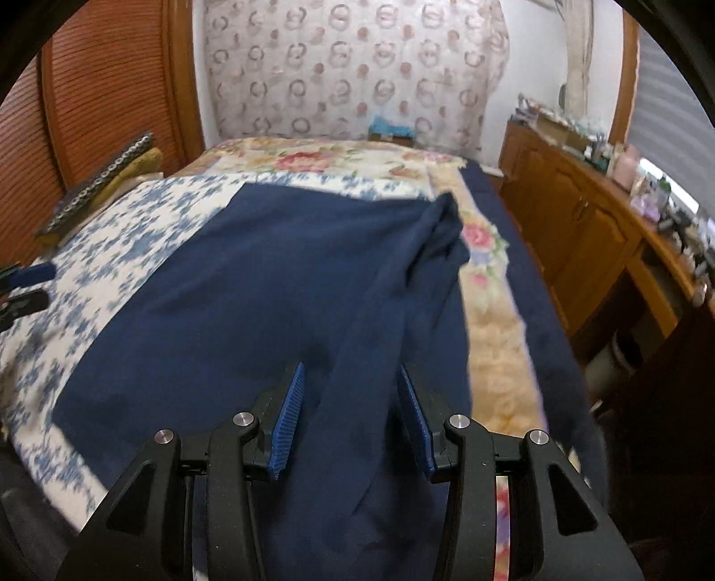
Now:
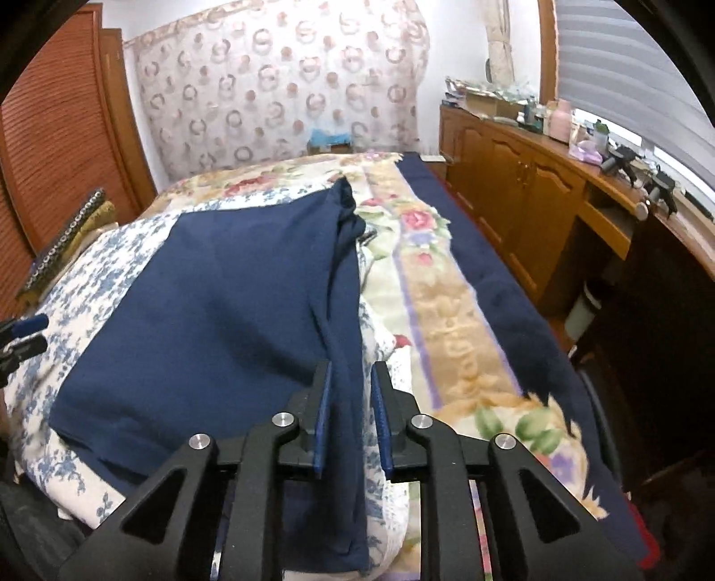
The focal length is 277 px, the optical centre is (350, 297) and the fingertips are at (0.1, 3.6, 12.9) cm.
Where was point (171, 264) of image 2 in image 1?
[223, 240]
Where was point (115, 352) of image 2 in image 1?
[140, 335]
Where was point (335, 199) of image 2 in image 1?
[436, 212]
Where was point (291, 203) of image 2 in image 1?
[378, 201]
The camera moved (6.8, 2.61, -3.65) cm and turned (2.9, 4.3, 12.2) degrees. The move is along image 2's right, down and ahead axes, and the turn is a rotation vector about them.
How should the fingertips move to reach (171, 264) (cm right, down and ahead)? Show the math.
Same point in image 1: (223, 240)
Lens distortion: too large to triangulate
Estimated depth ≈ 26.0 cm
Right of the camera ≈ -19.8 cm
Down from the camera ≈ -3.6 cm
From the fingertips = (right, down, depth) − fingertips = (-19.8, -3.6, 26.0) − (0.1, 3.6, 12.9) = (-19.9, -7.2, 13.1) cm
Would the fingertips close on that exact spot? no
